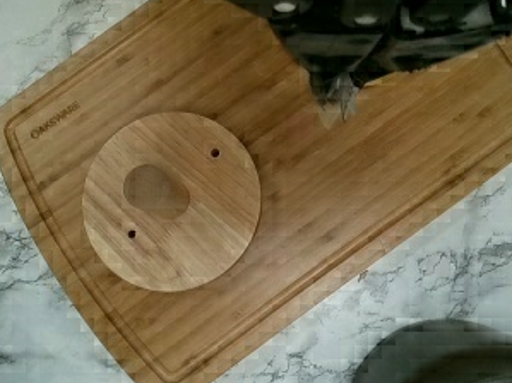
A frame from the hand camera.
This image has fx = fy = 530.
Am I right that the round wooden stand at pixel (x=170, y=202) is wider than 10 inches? No
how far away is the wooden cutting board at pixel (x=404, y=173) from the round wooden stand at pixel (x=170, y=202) 7.5 inches
